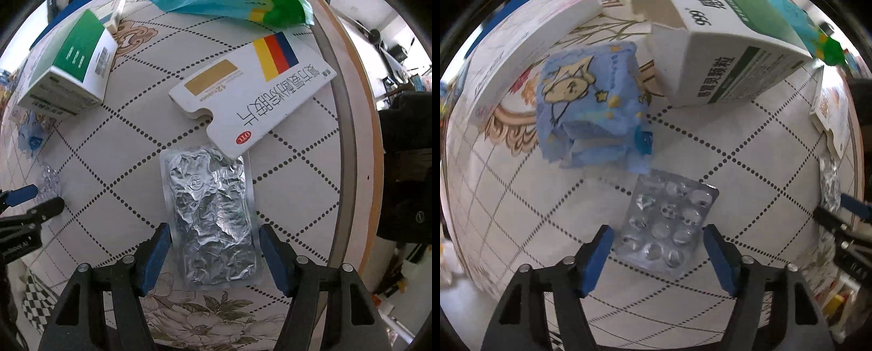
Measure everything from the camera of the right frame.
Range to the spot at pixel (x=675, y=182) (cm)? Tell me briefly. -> The spot at pixel (x=675, y=182) is at a depth of 14.1 cm.
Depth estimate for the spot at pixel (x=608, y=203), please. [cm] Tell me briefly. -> The spot at pixel (x=608, y=203) lies at roughly 14.3 cm from the camera.
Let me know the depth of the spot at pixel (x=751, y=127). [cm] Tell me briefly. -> Relative to the camera, the spot at pixel (x=751, y=127) sits at a depth of 13.7 cm.
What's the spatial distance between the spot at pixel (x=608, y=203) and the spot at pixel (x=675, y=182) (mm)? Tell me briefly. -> The spot at pixel (x=608, y=203) and the spot at pixel (x=675, y=182) are 61 mm apart.
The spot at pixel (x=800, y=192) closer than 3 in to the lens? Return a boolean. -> False
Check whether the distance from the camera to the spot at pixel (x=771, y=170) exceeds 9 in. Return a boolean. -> False
